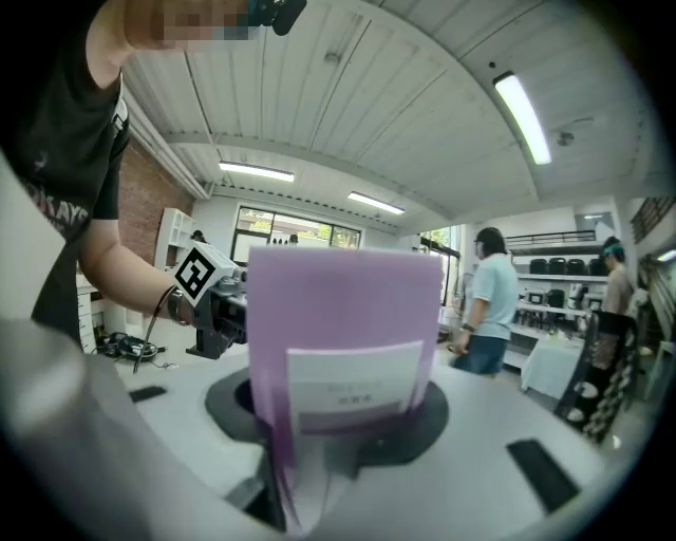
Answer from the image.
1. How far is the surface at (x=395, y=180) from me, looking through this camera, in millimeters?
approx. 2459 millimeters
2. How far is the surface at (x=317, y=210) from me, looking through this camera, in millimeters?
approx. 3991 millimeters
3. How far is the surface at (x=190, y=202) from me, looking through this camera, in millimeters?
approx. 2873 millimeters
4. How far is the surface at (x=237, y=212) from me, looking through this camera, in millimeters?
approx. 3475 millimeters
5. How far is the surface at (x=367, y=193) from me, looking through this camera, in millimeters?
approx. 3119 millimeters
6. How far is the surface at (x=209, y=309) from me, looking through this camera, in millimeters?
approx. 168 millimeters
